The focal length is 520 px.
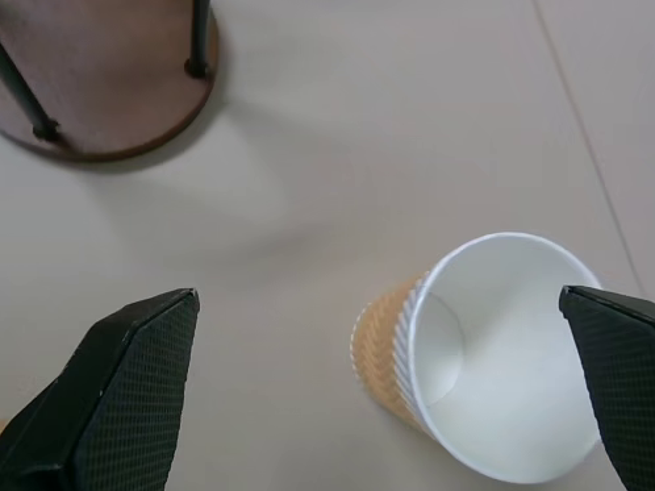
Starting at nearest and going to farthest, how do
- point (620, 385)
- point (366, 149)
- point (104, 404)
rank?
point (104, 404) → point (620, 385) → point (366, 149)

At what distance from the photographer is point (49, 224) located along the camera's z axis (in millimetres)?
210

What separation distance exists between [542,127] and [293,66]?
14.4cm

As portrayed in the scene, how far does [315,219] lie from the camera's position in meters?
0.241

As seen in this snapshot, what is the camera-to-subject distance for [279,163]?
24.0 centimetres

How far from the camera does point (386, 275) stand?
248 mm

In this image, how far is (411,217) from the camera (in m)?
0.256

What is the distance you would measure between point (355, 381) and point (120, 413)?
0.584ft

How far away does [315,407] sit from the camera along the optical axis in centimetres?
22.8

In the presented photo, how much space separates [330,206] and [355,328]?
5.8 cm

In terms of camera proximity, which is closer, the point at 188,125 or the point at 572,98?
the point at 188,125

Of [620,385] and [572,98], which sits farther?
[572,98]

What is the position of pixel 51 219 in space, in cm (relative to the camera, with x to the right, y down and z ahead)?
(-11.2, -1.1, 21.1)

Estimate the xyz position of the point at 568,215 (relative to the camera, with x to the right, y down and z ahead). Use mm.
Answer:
(134, -17, 287)

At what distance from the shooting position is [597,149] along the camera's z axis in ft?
0.985

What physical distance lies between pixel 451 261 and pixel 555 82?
0.191 metres

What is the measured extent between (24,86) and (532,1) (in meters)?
0.272

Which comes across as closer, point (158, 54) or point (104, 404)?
point (104, 404)

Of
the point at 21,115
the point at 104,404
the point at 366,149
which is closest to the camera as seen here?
the point at 104,404

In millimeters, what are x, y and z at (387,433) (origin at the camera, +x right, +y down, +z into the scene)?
(27, 85, 235)

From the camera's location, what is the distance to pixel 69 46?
21.4 cm

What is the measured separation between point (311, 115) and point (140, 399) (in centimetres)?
19.6

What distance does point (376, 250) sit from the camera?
24.8cm
